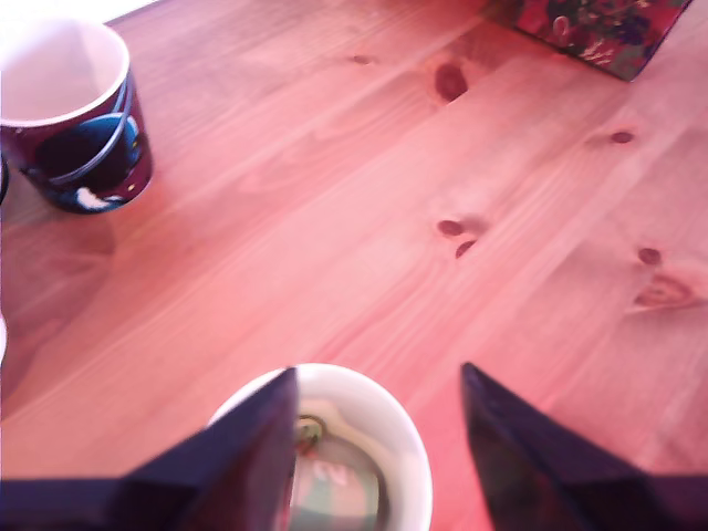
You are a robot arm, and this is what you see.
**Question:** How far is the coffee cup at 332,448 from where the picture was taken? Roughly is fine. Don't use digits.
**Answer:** twenty-two centimetres

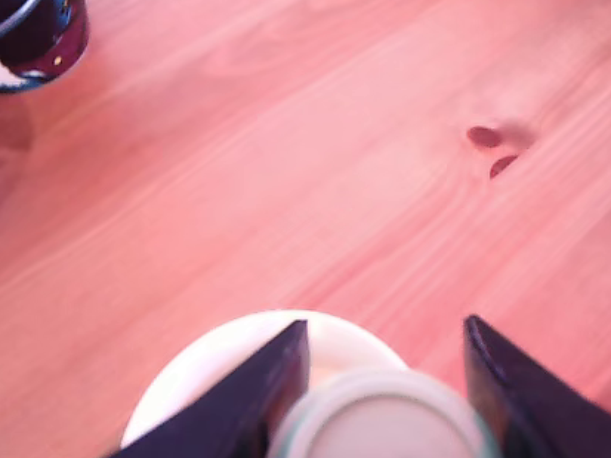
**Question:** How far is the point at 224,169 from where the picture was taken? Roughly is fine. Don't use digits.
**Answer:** thirty centimetres

